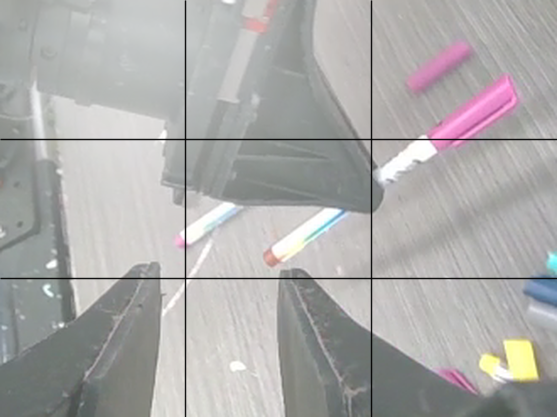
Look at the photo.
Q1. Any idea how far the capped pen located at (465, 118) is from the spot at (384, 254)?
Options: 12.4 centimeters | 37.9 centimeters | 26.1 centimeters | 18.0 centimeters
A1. 12.4 centimeters

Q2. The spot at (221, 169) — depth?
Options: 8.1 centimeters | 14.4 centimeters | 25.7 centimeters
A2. 25.7 centimeters

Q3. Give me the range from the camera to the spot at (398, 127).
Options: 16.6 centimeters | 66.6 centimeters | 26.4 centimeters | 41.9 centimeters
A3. 41.9 centimeters

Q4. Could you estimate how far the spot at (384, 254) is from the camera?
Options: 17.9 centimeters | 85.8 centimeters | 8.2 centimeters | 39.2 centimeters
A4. 39.2 centimeters

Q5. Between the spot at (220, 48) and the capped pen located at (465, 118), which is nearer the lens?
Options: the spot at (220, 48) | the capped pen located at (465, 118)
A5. the spot at (220, 48)

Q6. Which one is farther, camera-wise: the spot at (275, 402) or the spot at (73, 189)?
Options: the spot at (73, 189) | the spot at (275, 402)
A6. the spot at (73, 189)

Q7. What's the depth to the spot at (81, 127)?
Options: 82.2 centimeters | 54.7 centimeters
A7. 54.7 centimeters

